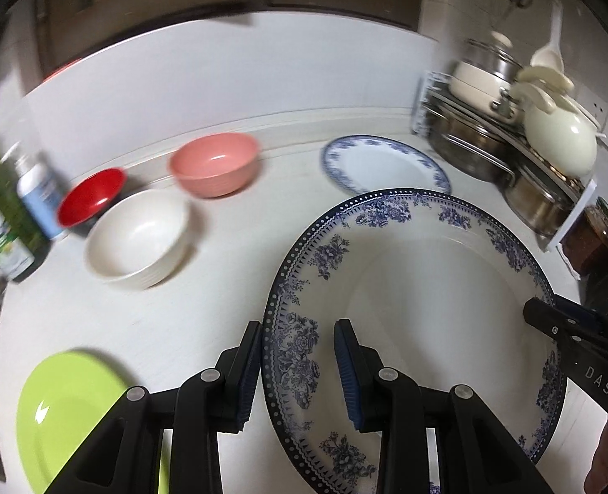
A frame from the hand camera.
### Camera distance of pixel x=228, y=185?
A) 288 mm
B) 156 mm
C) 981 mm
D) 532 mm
A

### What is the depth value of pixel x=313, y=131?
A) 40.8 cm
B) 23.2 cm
A

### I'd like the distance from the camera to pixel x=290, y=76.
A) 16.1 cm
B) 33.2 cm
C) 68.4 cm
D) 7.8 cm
B

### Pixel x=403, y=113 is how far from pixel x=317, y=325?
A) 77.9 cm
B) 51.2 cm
B

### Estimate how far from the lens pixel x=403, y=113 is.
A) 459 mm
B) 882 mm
A

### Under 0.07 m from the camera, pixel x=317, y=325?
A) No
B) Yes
A

